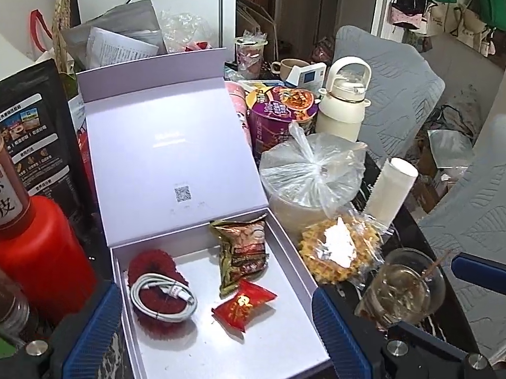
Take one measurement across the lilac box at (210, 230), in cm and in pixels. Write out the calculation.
Real size ≈ 22.4 cm
Edge pixels: (111, 251), (273, 217)
Apparent size = sqrt((273 - 111)^2 + (251 - 217)^2) = 166 px
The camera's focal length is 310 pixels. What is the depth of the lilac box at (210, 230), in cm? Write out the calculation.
Depth = focal length * real size / apparent size = 310 * 22.4 / 166 = 41.8 cm
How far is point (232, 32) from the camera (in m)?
0.92
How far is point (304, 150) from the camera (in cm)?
43.8
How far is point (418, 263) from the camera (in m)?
0.30
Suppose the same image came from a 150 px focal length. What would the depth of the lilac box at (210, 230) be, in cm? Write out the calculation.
Depth = focal length * real size / apparent size = 150 * 22.4 / 166 = 20.2 cm
